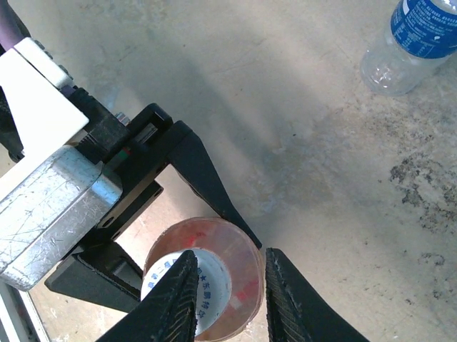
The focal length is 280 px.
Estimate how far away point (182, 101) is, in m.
0.33
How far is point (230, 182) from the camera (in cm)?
29.9
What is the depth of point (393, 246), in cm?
27.0
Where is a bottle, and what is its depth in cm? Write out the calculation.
Location: (418, 40)
Edge pixels: (386, 26), (441, 63)
Apparent size = √((441 − 386)² + (63 − 26)²) = 66 px
True size ≈ 5.8 cm
Distance = focal length × true size ÷ apparent size = 280 × 5.8 ÷ 66 = 24.6 cm
